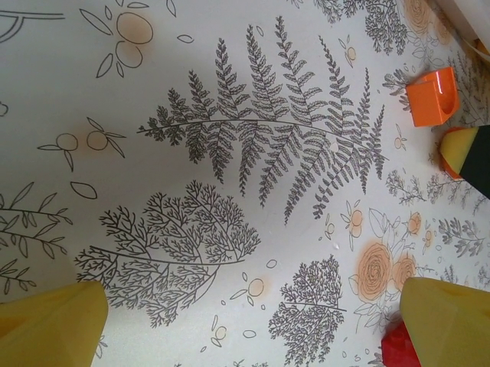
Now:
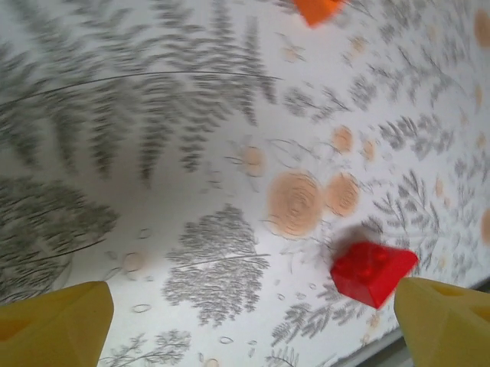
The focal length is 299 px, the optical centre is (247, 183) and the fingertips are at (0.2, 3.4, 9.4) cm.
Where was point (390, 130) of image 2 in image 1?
[444, 225]
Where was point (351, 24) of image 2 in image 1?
[439, 132]
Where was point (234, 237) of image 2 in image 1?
[327, 286]
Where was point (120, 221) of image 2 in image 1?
[259, 247]
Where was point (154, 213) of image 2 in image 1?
[282, 247]
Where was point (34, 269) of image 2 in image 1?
[189, 272]
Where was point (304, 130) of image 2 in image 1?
[393, 207]
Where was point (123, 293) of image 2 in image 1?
[241, 315]
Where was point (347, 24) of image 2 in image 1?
[437, 131]
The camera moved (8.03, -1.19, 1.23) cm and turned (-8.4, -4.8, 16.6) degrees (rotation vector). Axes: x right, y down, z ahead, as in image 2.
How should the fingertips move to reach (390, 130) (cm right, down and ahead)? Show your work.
Same point in image 1: (444, 225)
Lens distortion: small
Corrected for the turn = (444, 225) rotated by (8.4, 4.8, -16.6) degrees = (480, 117)
Shift in x = 480 - 390 = 90 px
Pixels from centre = 480 - 247 = 233 px
Depth = (focal length · move right - pixels from centre · move ahead) / shift = (299 · 8.03 - 233 · 1.23) / 90 = (2400.97 - 286.59) / 90 = 2114.38 / 90 = 23.5 cm
Right of the camera = (x - centre x) · depth / focal length = (390 - 247) · 23.5 / 299 = 11.2 cm
Down from the camera = (y - centre y) · depth / focal length = (130 - 183) · 23.5 / 299 = -4.2 cm
Offset = (right, down, depth) - fingertips = (11.2, -4.2, 23.5) - (0.2, 3.4, 9.4) = (11.0, -7.6, 14.1) cm
Would the fingertips close on that exact spot? no
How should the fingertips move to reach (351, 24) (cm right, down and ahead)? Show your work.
Same point in image 1: (439, 132)
Lens distortion: small
Corrected for the turn = (439, 132) rotated by (8.4, 4.8, -16.6) degrees = (455, 18)
Shift in x = 455 - 351 = 104 px
Pixels from centre = 455 - 247 = 208 px
Depth = (focal length · move right - pixels from centre · move ahead) / shift = (299 · 8.03 - 208 · 1.23) / 104 = (2400.97 - 255.84) / 104 = 2145.13 / 104 = 20.6 cm
Right of the camera = (x - centre x) · depth / focal length = (351 - 247) · 20.6 / 299 = 7.2 cm
Down from the camera = (y - centre y) · depth / focal length = (24 - 183) · 20.6 / 299 = -11.0 cm
Offset = (right, down, depth) - fingertips = (7.2, -11.0, 20.6) - (0.2, 3.4, 9.4) = (7.0, -14.4, 11.2) cm
Would the fingertips close on that exact spot? no
